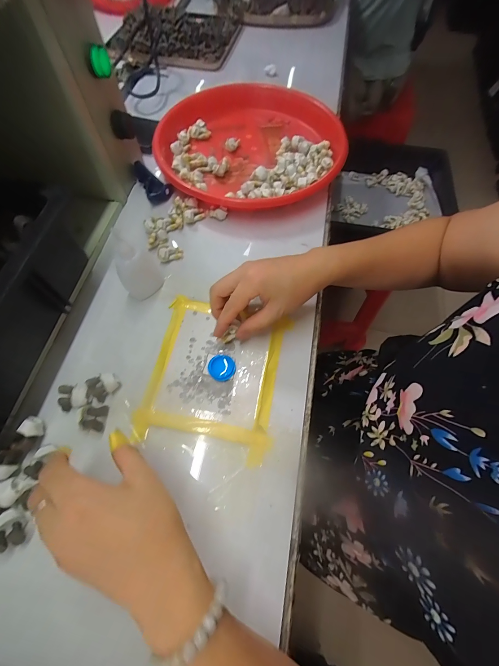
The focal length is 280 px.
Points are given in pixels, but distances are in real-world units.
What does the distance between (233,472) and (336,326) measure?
2.841ft

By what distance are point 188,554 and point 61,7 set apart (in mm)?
473

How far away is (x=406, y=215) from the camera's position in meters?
0.730

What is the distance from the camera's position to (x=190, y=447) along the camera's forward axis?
280 millimetres

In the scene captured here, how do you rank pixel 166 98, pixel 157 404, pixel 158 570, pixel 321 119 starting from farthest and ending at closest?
pixel 166 98 > pixel 321 119 > pixel 157 404 > pixel 158 570

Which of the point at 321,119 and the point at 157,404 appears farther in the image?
the point at 321,119

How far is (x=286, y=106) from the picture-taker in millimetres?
504

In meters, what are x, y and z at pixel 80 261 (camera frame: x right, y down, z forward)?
(-0.202, -0.085, 0.333)

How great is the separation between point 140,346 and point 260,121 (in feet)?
1.552

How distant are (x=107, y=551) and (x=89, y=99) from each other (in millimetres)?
438

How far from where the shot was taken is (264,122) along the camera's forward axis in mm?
515

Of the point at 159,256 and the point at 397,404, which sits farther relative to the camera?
the point at 159,256

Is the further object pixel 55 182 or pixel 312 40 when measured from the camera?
pixel 312 40

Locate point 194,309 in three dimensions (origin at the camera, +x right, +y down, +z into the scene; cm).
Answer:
(-6.6, -2.9, 34.0)

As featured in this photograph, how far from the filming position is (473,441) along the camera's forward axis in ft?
0.647

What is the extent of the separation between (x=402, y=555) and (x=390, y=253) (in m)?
0.277

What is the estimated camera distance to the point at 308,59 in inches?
24.97

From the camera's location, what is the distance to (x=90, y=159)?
35.5 centimetres

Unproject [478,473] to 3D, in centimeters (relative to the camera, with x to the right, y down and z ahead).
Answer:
(15.4, 9.5, 18.8)

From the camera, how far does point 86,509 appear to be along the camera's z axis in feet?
0.560

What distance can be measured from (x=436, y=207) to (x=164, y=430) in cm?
84.3

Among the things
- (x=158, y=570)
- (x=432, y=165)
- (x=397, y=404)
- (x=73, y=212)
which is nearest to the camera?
(x=158, y=570)

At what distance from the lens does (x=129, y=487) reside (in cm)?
19.1
